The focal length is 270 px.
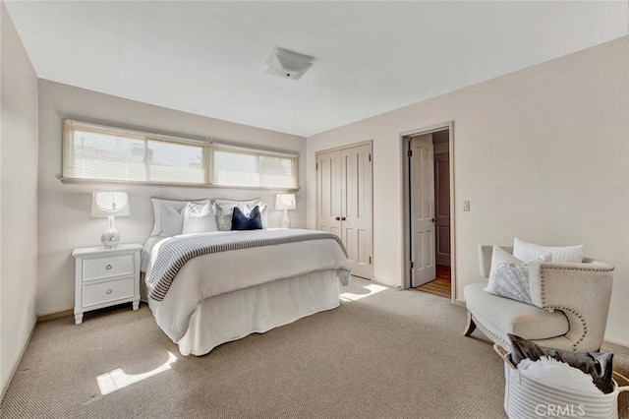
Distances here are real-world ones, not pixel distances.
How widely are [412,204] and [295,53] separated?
8.01 feet

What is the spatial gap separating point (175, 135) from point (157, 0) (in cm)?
213

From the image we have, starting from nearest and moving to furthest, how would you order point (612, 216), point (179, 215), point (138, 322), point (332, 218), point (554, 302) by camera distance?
point (554, 302) → point (612, 216) → point (138, 322) → point (179, 215) → point (332, 218)

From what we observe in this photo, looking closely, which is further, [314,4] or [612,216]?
[612,216]

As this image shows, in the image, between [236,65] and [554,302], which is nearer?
[554,302]

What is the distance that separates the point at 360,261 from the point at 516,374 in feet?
9.45

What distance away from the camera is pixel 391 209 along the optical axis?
12.3 ft

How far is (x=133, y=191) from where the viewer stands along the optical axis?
10.6 ft

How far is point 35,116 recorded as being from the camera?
2.58m

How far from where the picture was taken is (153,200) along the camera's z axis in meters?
3.33

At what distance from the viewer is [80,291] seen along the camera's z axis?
2.61m

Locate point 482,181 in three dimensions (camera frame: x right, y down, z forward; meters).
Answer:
(1.78, -0.30, 2.87)

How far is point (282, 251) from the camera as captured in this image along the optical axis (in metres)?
2.57

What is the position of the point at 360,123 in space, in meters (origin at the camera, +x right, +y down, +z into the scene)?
(0.71, -1.33, 4.16)

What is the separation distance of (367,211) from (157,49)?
3111mm

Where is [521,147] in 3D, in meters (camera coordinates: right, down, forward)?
(1.99, -0.60, 2.59)

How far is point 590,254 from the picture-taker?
222 cm

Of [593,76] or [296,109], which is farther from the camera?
[296,109]

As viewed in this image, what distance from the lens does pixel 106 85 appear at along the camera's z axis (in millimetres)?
2879

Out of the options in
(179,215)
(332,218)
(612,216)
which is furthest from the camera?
(332,218)

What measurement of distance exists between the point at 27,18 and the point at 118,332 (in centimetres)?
251

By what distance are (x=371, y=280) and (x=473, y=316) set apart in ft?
6.13

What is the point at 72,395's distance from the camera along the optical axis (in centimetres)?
161
